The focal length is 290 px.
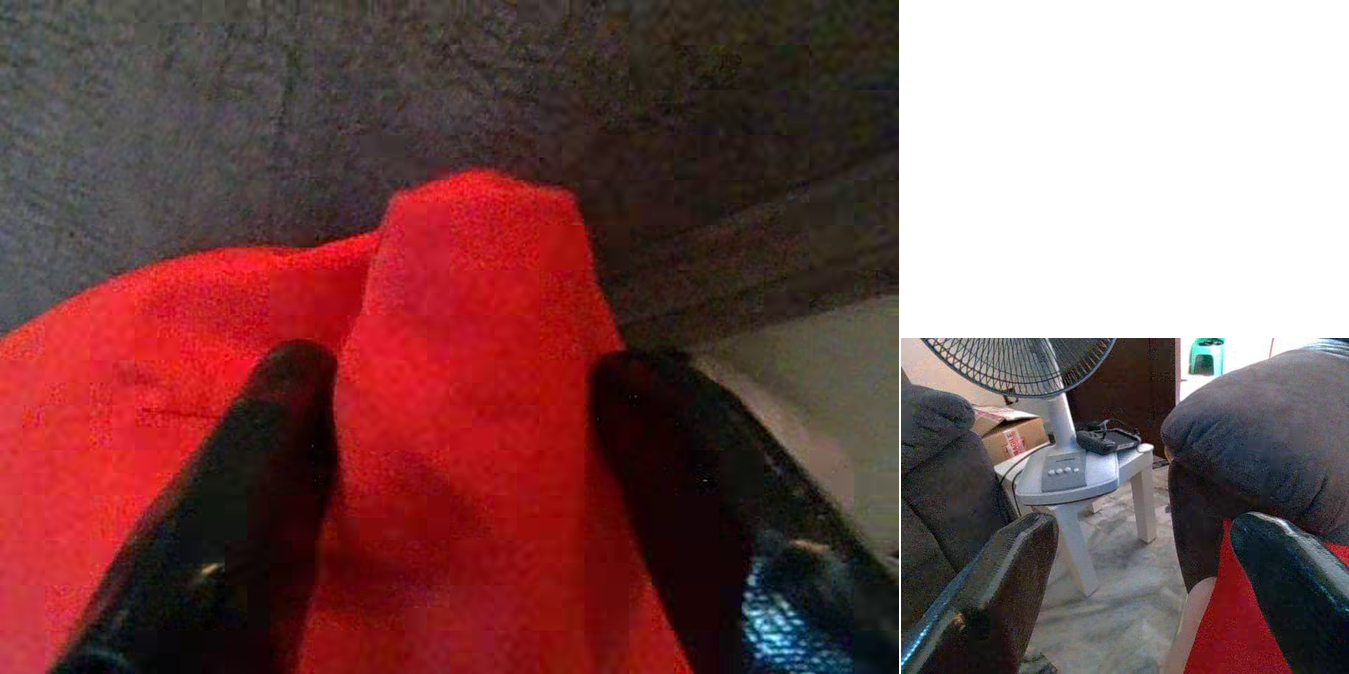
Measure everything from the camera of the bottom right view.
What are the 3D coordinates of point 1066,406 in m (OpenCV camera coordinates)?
(-0.145, -0.237, 0.684)

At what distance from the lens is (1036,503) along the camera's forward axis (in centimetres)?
63.6

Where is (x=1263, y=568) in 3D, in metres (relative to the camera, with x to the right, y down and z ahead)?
(0.040, 0.018, 0.082)

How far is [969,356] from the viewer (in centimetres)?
47.2

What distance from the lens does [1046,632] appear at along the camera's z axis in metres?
0.781

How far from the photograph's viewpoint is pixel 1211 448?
37.9cm

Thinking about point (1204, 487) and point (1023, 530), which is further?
point (1204, 487)

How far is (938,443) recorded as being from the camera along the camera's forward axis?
25.83 inches

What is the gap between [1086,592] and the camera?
84.1cm

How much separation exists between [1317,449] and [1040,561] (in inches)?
14.47

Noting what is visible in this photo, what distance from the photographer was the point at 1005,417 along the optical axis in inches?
34.68

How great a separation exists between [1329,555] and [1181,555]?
550 millimetres

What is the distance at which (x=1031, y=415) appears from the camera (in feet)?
3.105

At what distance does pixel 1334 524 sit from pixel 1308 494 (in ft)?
0.221

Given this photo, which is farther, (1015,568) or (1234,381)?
(1234,381)

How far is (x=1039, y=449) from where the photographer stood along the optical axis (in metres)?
0.801

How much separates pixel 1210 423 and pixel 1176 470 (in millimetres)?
111

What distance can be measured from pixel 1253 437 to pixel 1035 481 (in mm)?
480

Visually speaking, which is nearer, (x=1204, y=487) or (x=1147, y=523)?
(x=1204, y=487)

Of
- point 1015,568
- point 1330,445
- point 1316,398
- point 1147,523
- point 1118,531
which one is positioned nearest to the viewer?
point 1015,568

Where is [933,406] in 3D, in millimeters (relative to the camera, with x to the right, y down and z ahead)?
(-438, -223, 639)

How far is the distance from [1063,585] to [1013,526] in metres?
0.863

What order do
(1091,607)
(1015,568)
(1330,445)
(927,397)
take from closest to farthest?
1. (1015,568)
2. (1330,445)
3. (927,397)
4. (1091,607)
